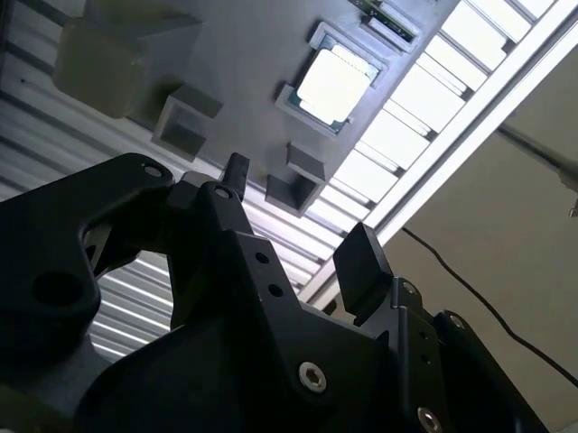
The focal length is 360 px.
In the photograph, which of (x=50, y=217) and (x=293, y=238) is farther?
(x=293, y=238)

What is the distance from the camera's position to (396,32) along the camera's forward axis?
229 mm

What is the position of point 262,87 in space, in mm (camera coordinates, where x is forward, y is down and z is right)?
(270, -97, -20)

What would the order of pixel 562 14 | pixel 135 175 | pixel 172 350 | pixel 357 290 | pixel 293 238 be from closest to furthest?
1. pixel 172 350
2. pixel 135 175
3. pixel 357 290
4. pixel 562 14
5. pixel 293 238

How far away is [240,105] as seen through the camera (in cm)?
27.7

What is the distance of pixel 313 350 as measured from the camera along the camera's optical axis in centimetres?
6.8

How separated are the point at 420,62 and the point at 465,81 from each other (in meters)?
0.040

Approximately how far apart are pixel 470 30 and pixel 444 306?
1476 mm

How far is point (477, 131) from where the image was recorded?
0.291 meters

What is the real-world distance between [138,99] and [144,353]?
123mm

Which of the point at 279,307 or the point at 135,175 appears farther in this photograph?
the point at 135,175

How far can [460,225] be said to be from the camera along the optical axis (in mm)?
1308

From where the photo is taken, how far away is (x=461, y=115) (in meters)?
0.286

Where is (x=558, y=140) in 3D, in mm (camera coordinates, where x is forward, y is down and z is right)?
(1148, -246, 878)

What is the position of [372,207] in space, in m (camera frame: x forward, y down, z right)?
(0.334, -0.008, 0.079)

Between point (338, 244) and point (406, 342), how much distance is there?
27.1cm

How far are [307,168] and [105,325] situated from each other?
324 mm

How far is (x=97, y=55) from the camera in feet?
0.430

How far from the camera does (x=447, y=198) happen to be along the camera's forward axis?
1251 millimetres

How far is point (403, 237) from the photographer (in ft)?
4.410

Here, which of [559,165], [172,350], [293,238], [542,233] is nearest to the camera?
[172,350]

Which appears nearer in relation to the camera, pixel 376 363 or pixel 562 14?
pixel 376 363

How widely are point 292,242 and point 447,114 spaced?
0.179 meters
